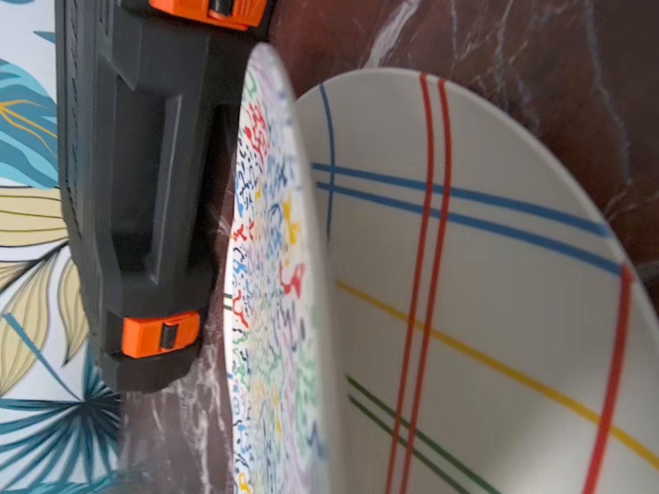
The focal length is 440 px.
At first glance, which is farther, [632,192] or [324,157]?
[324,157]

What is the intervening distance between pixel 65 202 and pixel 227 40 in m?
0.33

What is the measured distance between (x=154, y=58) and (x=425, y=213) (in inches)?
5.98

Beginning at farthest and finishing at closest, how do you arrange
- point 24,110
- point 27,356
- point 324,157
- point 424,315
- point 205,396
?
point 27,356 > point 24,110 > point 205,396 > point 324,157 > point 424,315

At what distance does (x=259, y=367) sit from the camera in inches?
7.95

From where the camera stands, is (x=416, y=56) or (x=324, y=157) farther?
(x=324, y=157)

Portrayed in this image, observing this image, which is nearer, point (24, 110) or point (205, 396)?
point (205, 396)

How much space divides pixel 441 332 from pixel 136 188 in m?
0.23

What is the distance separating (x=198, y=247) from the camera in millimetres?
329

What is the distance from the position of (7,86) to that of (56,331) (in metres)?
0.33

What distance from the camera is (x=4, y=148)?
468mm

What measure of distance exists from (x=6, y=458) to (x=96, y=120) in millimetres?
709

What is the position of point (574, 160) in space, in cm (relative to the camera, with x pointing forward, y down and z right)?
(12.4, -2.2, 6.7)

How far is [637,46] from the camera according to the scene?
111 mm

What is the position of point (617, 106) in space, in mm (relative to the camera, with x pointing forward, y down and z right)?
(115, -33, 72)

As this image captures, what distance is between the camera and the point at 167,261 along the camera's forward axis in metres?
0.29

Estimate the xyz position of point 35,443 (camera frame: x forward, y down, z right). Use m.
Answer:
(0.722, 0.310, -0.497)

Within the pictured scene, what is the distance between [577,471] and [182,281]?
0.26 m

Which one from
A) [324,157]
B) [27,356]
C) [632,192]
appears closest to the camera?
[632,192]

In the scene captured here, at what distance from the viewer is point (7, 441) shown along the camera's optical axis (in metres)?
0.69

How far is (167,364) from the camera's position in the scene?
1.143ft

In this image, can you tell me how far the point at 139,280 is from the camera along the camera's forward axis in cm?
29.1

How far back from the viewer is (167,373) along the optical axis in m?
0.36
